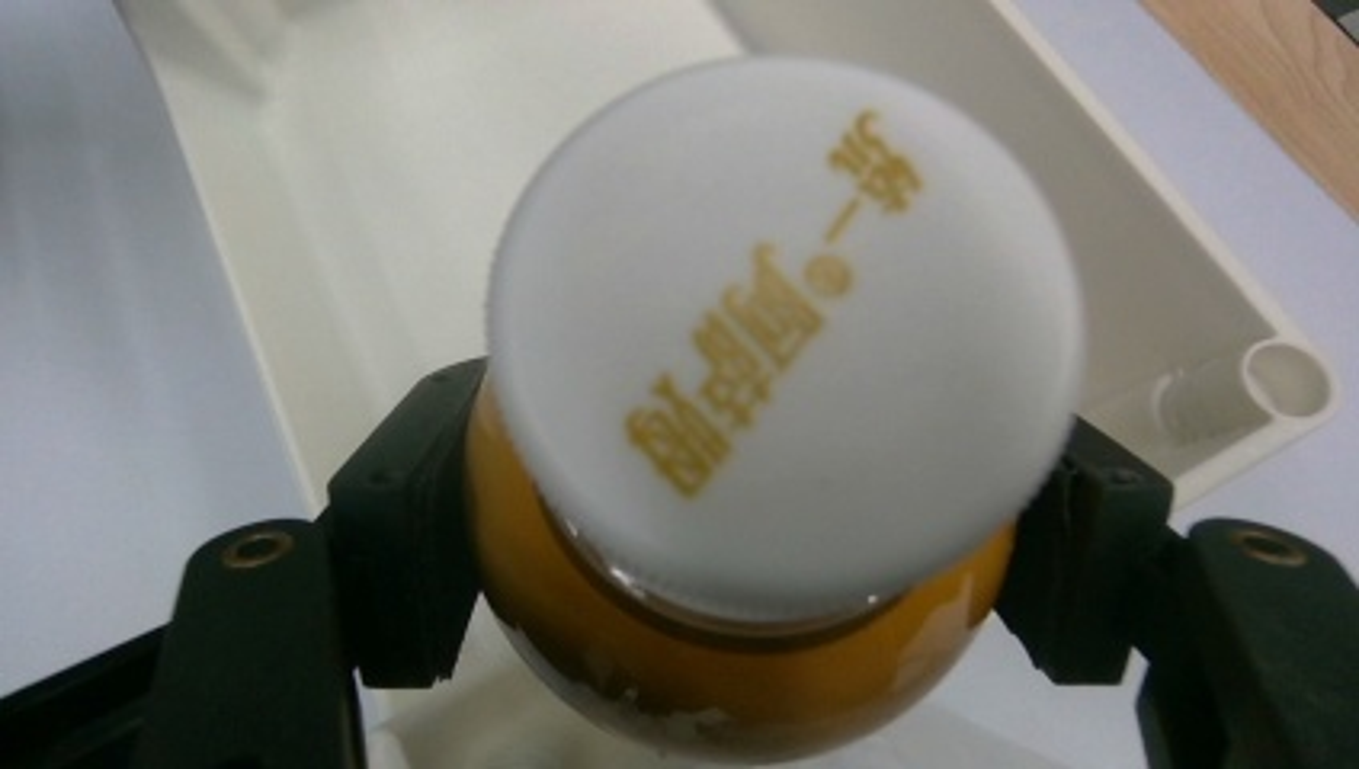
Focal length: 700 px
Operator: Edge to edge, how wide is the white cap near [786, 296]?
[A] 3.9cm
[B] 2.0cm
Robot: [A]
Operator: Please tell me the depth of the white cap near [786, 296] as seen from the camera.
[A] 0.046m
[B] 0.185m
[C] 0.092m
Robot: [A]
